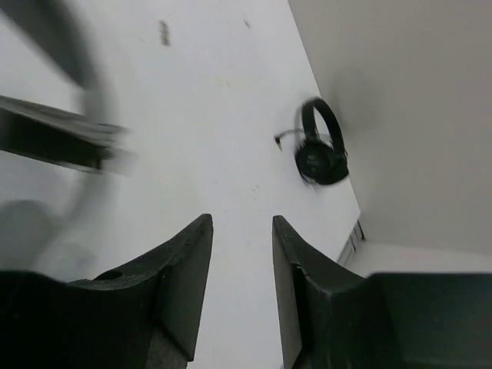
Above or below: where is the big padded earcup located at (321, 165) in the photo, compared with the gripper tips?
Above

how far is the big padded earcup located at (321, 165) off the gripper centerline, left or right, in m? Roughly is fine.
Right by 0.13 metres

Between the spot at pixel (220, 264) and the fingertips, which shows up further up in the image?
The fingertips

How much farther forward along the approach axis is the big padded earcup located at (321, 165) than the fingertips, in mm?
301 millimetres

